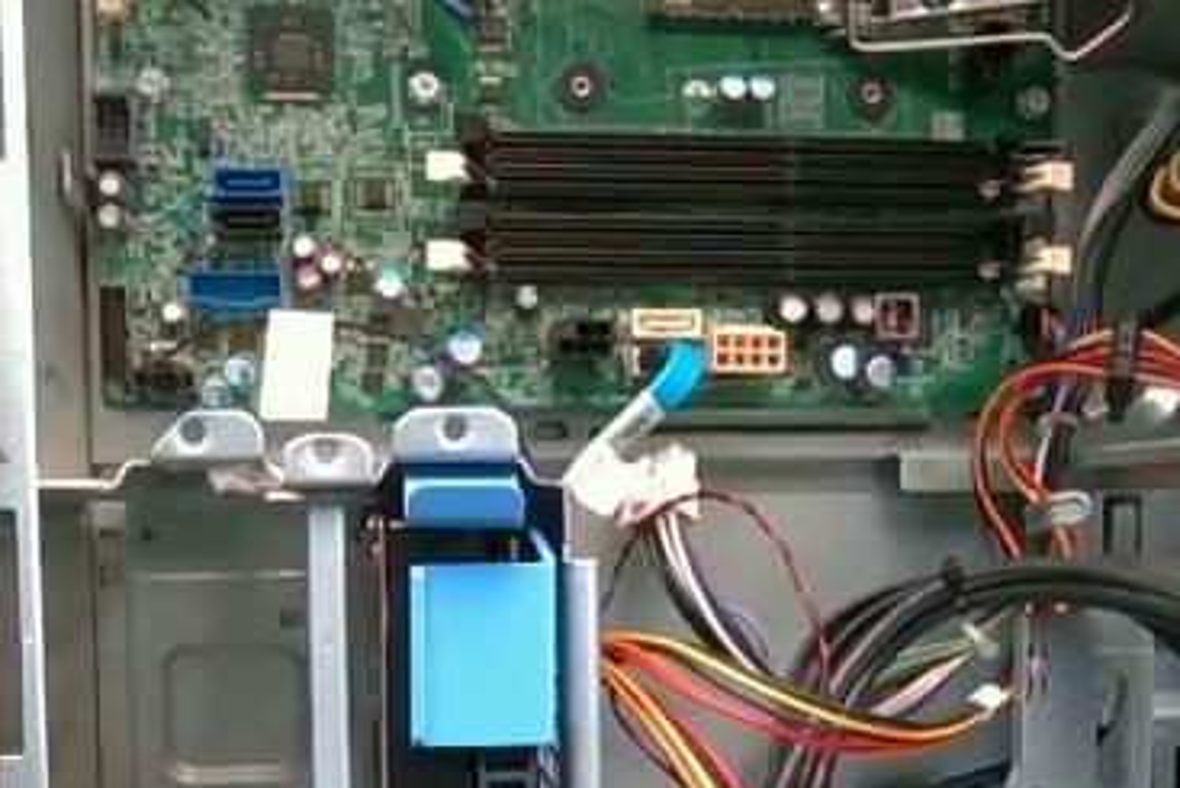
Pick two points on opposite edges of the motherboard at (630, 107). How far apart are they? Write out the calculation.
Actual span ≈ 23.8 cm
Edges: (91, 107), (1049, 107)
Span in pixels = 1049 - 91 = 958 px
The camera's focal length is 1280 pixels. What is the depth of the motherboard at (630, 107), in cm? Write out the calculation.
Distance = focal length × actual span / span in pixels = 1280 × 23.8 / 958 = 31.8 cm
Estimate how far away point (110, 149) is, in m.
0.297
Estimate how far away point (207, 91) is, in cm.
30.4
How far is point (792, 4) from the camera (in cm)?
31.6
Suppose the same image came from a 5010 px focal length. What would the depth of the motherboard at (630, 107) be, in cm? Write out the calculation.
Distance = focal length × actual span / span in pixels = 5010 × 23.8 / 958 = 124.5 cm
